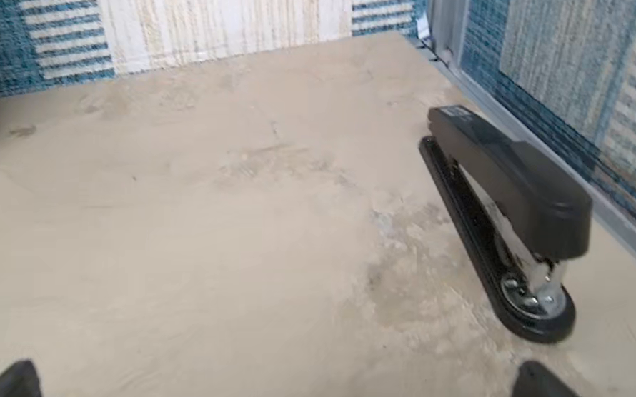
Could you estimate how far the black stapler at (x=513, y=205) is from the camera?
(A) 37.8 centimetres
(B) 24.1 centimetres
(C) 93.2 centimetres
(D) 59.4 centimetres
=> B
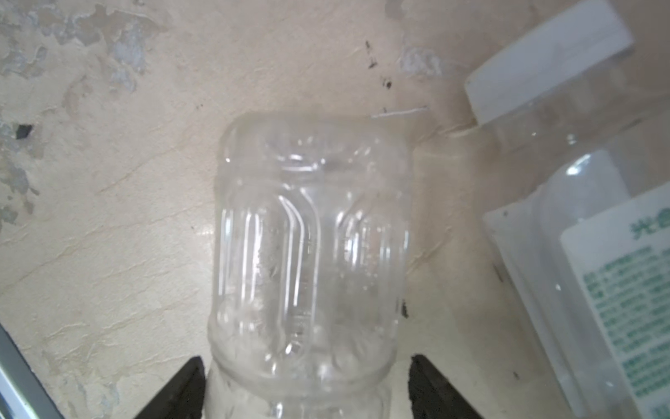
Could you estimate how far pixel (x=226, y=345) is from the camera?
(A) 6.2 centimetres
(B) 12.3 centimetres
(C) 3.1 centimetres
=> B
